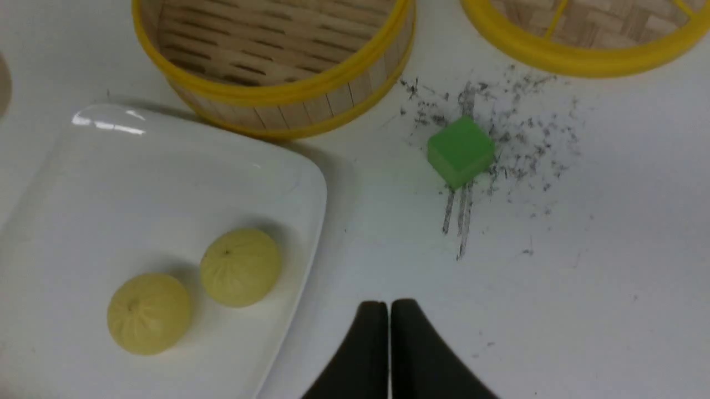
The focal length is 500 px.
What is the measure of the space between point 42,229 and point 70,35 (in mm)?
200

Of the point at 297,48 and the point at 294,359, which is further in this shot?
the point at 297,48

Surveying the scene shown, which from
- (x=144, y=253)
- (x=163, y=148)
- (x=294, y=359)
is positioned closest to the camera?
(x=294, y=359)

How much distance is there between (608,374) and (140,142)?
1.282 feet

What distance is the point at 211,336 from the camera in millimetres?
354

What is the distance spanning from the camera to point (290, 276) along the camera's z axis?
36.1cm

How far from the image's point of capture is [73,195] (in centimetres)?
41.0

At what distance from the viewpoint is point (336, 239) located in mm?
375

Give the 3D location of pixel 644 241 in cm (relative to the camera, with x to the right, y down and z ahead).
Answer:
(19.3, 2.3, 35.0)

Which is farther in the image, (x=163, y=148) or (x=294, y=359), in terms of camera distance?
(x=163, y=148)

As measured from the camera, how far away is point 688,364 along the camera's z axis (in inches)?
12.52

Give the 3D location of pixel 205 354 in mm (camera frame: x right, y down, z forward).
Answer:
(-111, 102, 350)

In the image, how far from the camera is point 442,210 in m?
0.37

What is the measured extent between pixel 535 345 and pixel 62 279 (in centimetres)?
34.7

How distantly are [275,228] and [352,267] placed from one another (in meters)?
0.07

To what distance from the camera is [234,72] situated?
404 millimetres

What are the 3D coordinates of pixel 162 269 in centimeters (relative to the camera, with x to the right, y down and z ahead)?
(-15.2, 4.5, 37.8)

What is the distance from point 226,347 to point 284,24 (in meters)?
0.26

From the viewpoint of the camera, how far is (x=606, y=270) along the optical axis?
0.34 metres

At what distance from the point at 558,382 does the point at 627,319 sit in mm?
63

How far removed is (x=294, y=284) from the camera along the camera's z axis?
1.172ft

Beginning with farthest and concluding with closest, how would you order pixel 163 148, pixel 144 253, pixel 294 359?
pixel 163 148, pixel 144 253, pixel 294 359
